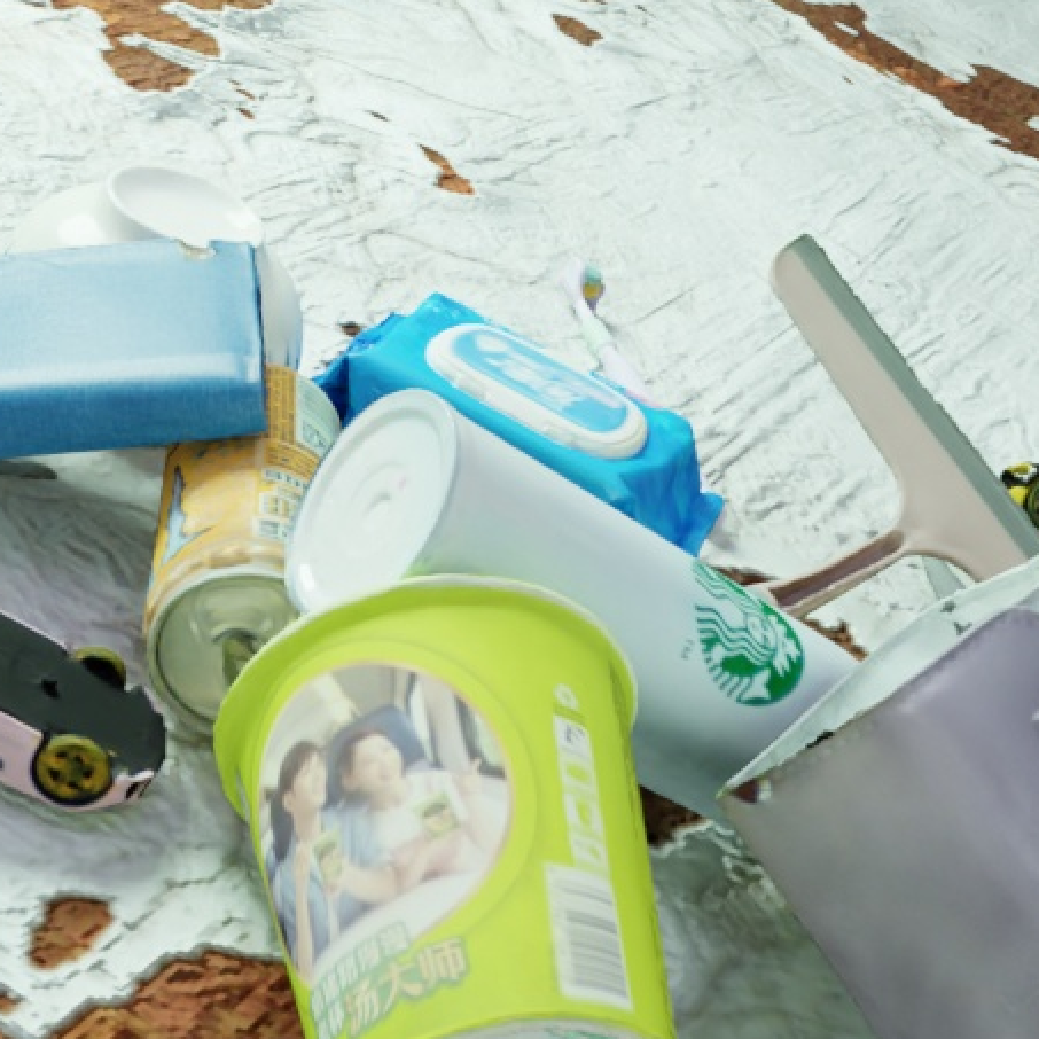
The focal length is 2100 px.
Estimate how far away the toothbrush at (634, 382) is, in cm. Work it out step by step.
Edge pixels: (569, 264), (713, 532)
True span across the view ~ 13.0 cm
Apparent span = sqrt((713 - 569)**2 + (532 - 264)**2) = 304 px
Distance = focal length * true span / apparent span = 2100 * 13.0 / 304 = 89.8 cm
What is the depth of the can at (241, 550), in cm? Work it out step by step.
Edge pixels: (276, 364), (186, 730)
True span across the view ~ 11.4 cm
Apparent span = sqrt((276 - 186)**2 + (730 - 364)**2) = 377 px
Distance = focal length * true span / apparent span = 2100 * 11.4 / 377 = 63.5 cm
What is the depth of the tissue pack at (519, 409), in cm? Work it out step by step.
Edge pixels: (330, 362), (724, 506)
True span across the view ~ 15.4 cm
Apparent span = sqrt((724 - 330)**2 + (506 - 362)**2) = 419 px
Distance = focal length * true span / apparent span = 2100 * 15.4 / 419 = 77.2 cm
